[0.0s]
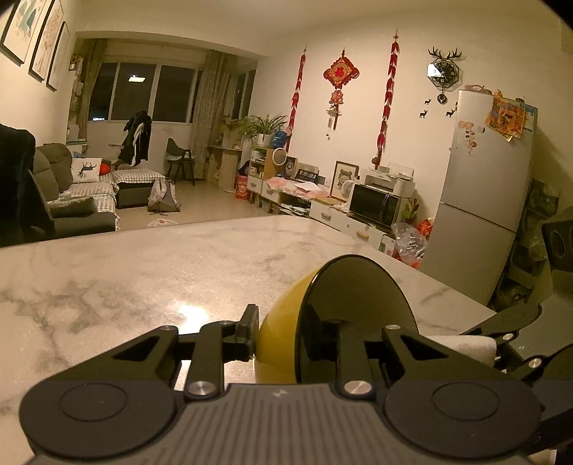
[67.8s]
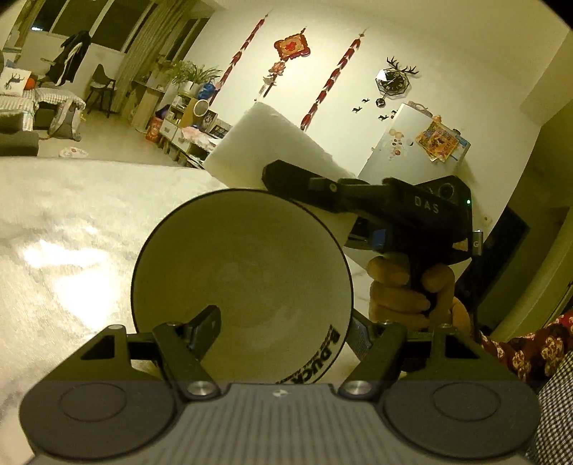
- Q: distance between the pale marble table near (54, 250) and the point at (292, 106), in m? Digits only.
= 3.01
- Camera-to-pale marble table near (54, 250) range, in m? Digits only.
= 0.15
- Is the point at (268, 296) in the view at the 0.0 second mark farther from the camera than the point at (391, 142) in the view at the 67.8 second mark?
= No
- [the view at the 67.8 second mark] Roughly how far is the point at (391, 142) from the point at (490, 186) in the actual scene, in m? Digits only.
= 1.06
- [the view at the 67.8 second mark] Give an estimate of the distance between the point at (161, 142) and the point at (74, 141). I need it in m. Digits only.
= 1.44
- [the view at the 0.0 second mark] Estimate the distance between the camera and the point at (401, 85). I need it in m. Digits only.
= 2.04
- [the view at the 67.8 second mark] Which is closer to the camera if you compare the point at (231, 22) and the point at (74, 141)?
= point at (74, 141)
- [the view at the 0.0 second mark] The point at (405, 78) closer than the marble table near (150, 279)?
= No
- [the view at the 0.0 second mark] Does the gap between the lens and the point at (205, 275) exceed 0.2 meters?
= Yes
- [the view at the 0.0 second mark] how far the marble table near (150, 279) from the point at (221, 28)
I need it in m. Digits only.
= 4.27
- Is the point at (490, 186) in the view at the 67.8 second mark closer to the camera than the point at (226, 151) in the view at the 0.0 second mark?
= Yes
